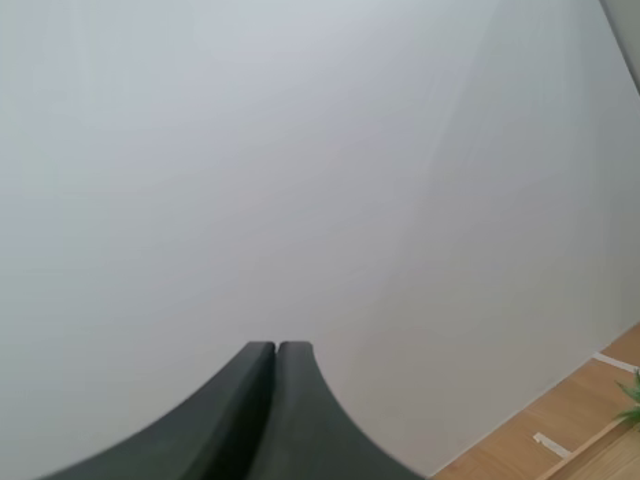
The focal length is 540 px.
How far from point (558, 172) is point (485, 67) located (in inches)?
7.24

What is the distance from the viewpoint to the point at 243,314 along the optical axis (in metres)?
0.66

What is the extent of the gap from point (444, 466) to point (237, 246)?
0.42 meters

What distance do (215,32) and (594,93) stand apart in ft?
1.77

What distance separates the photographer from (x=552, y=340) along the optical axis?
77.1 cm

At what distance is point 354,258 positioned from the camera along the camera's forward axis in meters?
0.69

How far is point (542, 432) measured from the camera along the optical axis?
0.70 m

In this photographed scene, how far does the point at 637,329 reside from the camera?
788 millimetres

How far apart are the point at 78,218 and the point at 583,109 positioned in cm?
69.3

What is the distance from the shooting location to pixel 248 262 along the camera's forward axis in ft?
2.17

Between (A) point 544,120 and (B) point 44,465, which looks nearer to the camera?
(B) point 44,465

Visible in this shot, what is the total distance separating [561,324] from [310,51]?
0.52 m

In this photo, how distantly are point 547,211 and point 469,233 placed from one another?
0.13m

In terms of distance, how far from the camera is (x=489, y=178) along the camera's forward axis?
2.395 feet

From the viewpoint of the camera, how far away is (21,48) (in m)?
0.59

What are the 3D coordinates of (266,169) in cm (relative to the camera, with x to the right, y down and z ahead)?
(-6.5, -8.7, 66.1)

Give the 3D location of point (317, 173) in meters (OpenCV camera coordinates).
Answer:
(-0.003, -0.084, 0.674)

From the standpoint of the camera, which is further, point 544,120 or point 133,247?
point 544,120

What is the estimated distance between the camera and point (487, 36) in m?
0.72

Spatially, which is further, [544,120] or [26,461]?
[544,120]

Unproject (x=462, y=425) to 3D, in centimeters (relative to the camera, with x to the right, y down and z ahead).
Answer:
(19.9, 25.9, 74.6)
